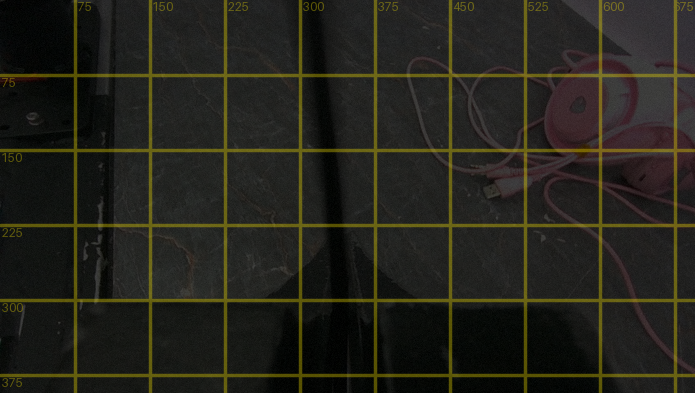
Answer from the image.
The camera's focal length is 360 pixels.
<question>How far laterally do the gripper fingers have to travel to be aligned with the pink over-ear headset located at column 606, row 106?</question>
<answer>right 0.23 metres</answer>
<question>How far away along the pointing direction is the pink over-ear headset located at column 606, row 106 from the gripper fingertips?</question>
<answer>0.18 metres</answer>
